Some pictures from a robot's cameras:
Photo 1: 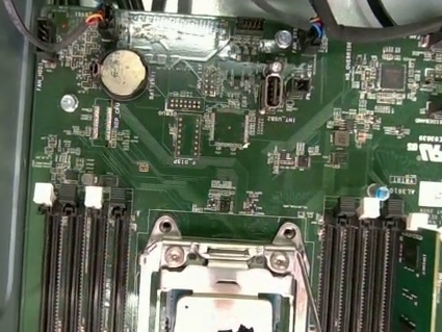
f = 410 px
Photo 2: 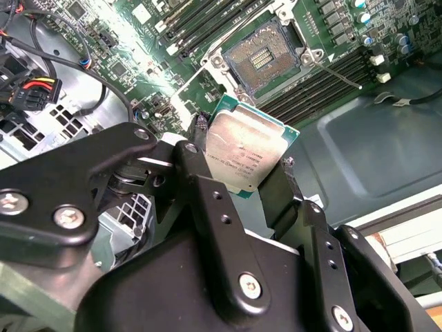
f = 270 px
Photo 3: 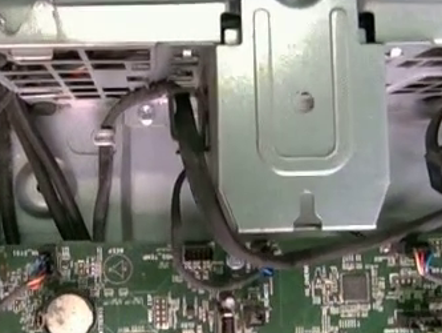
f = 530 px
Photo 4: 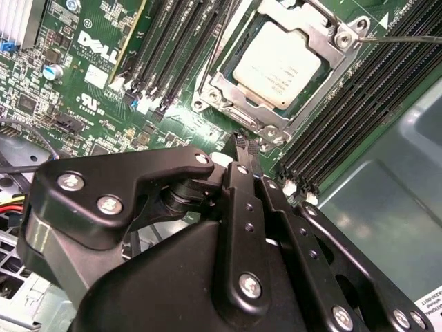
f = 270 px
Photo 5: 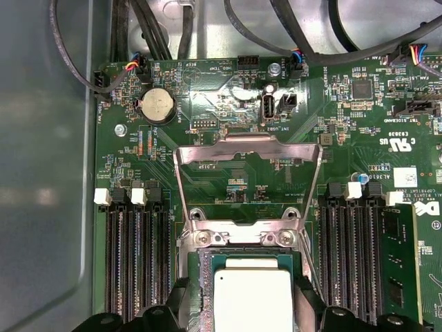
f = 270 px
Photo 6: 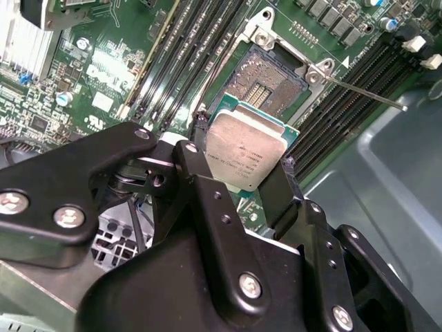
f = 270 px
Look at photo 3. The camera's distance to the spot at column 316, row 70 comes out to 0.151 m.
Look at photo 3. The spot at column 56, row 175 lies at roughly 0.228 m from the camera.
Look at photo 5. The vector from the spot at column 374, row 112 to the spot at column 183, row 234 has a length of 0.133 m.
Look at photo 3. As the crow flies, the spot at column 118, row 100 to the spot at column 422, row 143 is 0.143 m.
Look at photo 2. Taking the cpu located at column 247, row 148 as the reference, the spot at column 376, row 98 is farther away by 0.120 m.
